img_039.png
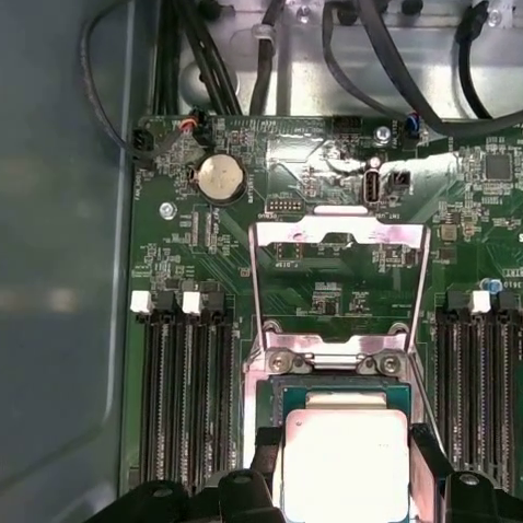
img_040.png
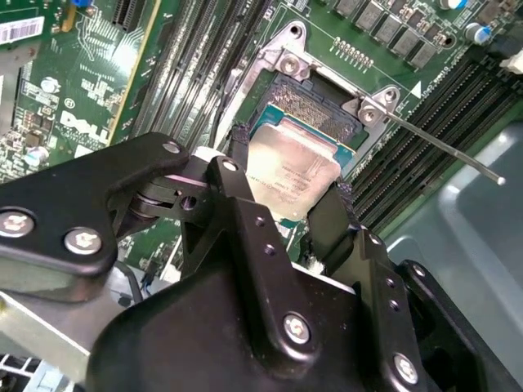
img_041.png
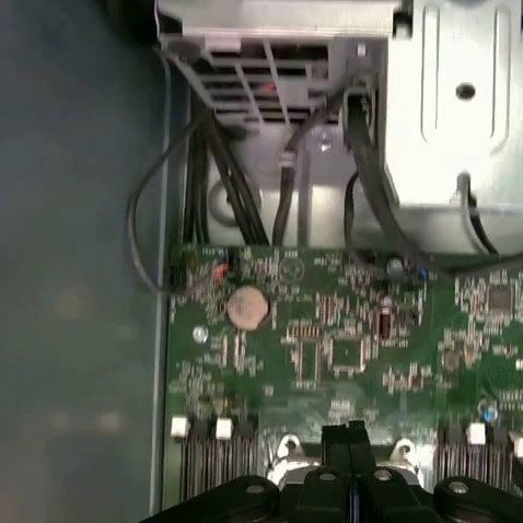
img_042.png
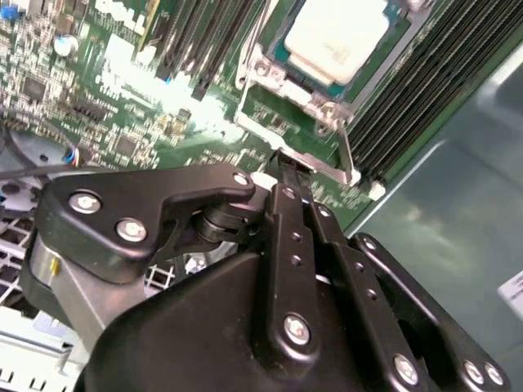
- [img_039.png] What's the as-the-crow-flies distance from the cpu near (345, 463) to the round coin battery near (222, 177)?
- 5 inches
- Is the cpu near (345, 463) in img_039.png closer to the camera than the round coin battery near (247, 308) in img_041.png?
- yes
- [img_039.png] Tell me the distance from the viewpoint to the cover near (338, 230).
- 6 inches
